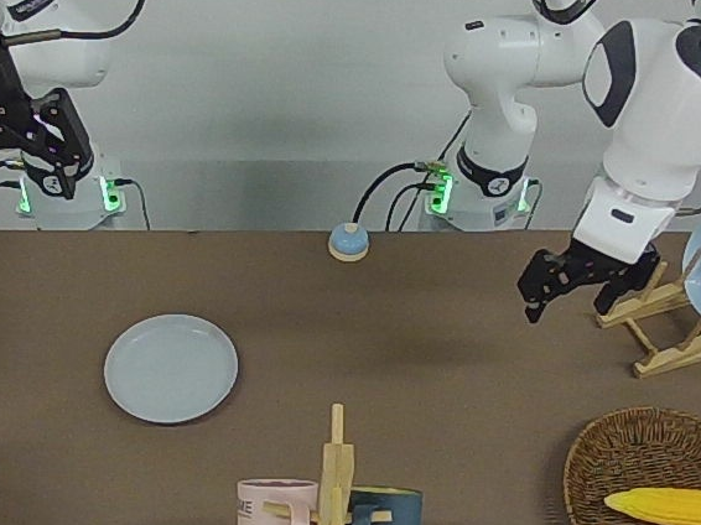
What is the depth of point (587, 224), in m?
0.73
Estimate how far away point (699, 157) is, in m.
0.68
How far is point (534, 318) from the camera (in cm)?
89.1
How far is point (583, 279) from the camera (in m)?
0.83
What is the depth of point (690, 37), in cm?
64.2
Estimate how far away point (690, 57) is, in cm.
63.3
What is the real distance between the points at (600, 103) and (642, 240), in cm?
14.1
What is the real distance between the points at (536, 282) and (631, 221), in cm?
13.4
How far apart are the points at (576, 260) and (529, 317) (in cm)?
9.6
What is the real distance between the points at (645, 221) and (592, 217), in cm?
4.9
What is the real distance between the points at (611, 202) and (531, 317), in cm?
19.2
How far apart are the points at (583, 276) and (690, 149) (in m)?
0.19
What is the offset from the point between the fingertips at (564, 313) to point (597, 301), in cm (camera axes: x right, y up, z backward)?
4.2, 1.5, -0.4
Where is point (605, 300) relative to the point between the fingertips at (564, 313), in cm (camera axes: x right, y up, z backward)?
4.5, 1.6, 1.0
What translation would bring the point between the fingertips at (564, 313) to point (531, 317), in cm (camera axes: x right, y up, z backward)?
-4.6, -0.6, 2.2
